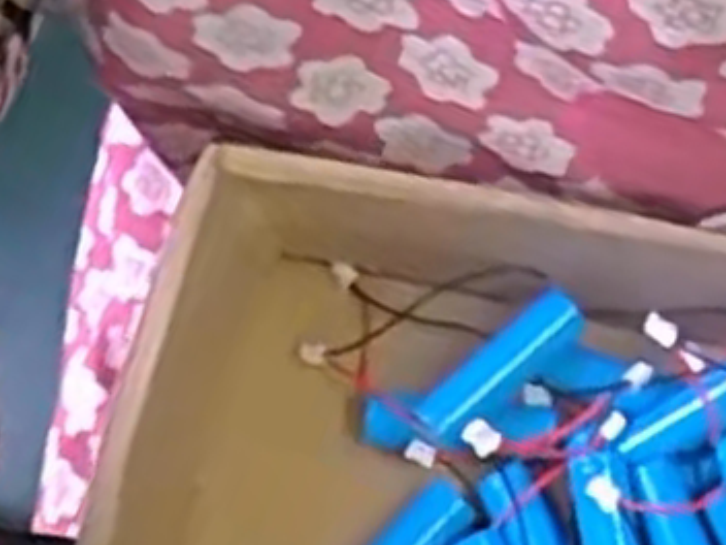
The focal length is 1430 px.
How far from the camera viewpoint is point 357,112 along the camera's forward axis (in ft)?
1.127

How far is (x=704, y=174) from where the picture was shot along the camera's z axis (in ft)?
1.042

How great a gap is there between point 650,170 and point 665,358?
2.28 inches

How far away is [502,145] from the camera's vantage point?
33.6 cm

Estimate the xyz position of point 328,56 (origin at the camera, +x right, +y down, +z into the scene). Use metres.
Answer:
(-0.008, -0.050, 0.330)

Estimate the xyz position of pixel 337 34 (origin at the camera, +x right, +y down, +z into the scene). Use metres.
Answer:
(-0.006, -0.054, 0.323)

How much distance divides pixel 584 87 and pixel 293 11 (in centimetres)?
6.6

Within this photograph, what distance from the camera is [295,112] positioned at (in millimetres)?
344

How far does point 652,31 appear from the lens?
26.7 centimetres

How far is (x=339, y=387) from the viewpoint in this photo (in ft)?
1.271

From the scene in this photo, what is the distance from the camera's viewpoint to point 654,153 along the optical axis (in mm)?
318

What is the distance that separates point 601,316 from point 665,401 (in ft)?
0.090

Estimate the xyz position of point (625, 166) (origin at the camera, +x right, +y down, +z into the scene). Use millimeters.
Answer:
(61, -25, 328)

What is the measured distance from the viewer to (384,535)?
0.362m

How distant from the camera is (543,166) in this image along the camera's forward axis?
1.107 feet
